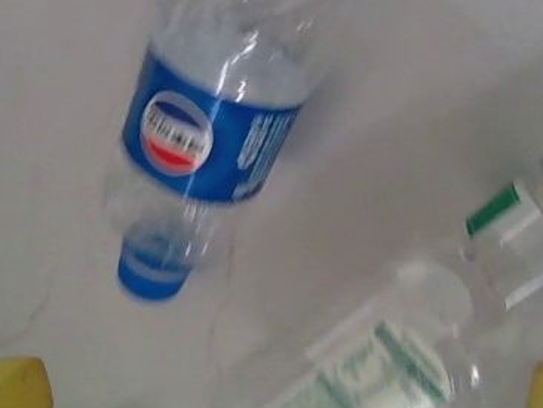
Prompt: If the image centre were the origin and the x-axis pointed left, would the blue cap @ (x=155, y=278)'s x value be positive or negative? Return JSON.
Response: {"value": "positive"}

Prompt: After spinning the image half a turn, is the blue cap @ (x=155, y=278) on the left-hand side? Return JSON.
Response: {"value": "no"}

Prompt: If you rotated this photo by 180 degrees, would the blue cap @ (x=155, y=278) be the higher of the two, compared with the blue-labelled bottle @ (x=227, y=80)? Return JSON.
Response: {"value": "yes"}

